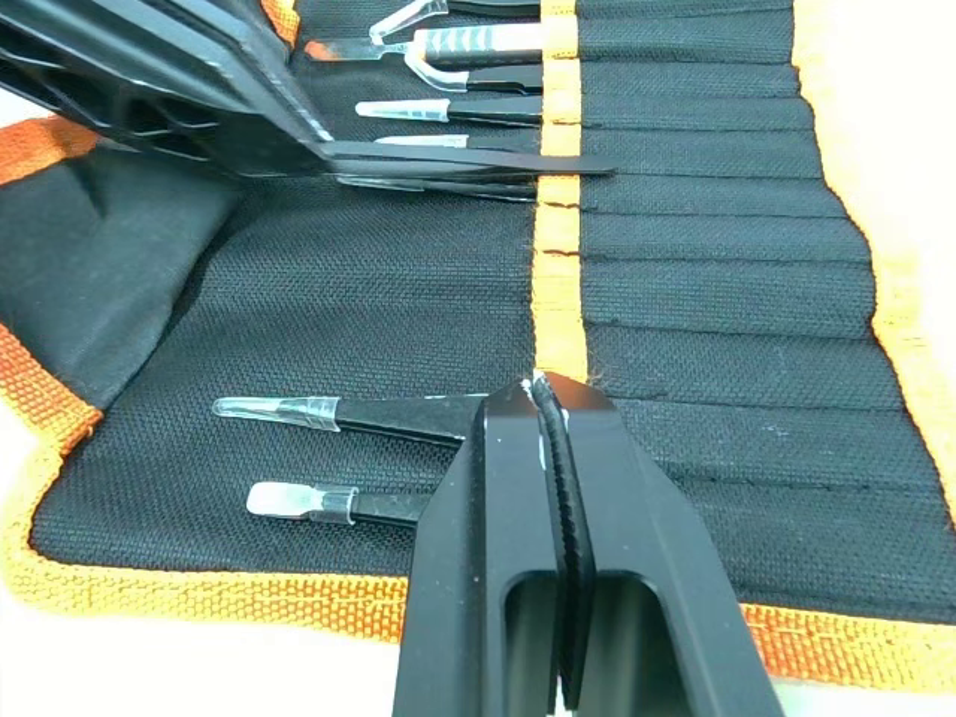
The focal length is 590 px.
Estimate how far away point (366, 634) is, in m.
0.09
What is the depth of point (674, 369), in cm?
10.9
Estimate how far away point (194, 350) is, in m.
0.12
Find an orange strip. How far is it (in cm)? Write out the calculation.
Location: (35, 145)
Edge pixels: (34, 120), (50, 165)
Apparent size = √((50 - 34)² + (165 - 120)²) = 48 px
True size ≈ 1.1 cm
Distance from the camera = focal length · true size / apparent size = 590 · 1.1 / 48 = 13.5 cm
